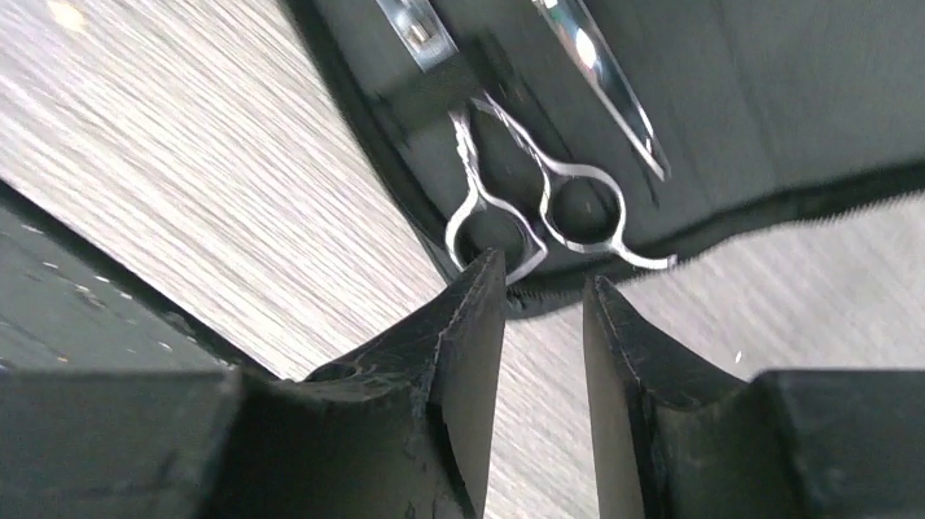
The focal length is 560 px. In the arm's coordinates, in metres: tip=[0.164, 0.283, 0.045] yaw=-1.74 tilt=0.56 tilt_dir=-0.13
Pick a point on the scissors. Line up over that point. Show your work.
Scissors: pixel (547, 190)
Where the gripper would land: (538, 239)
Gap right in the image: about 0.002 m
Gap up in the image: about 0.017 m
Image right, in the arm's axes = (cos(yaw), sin(yaw)) = (cos(-1.74), sin(-1.74)) = (-0.168, -0.986)
Image up, in the arm's axes = (-sin(yaw), cos(yaw)) = (0.986, -0.168)
Move = gap right * image right + gap up * image up = 0.002 * (-0.168, -0.986) + 0.017 * (0.986, -0.168) = (0.016, -0.005) m
New position = tip + move = (0.164, 0.283) + (0.016, -0.005) = (0.180, 0.278) m
Length of the move = sqrt(0.016^2 + (-0.005)^2) = 0.017 m
Lined up before the move (within 0.02 m)? 0.017 < 0.02, so yes
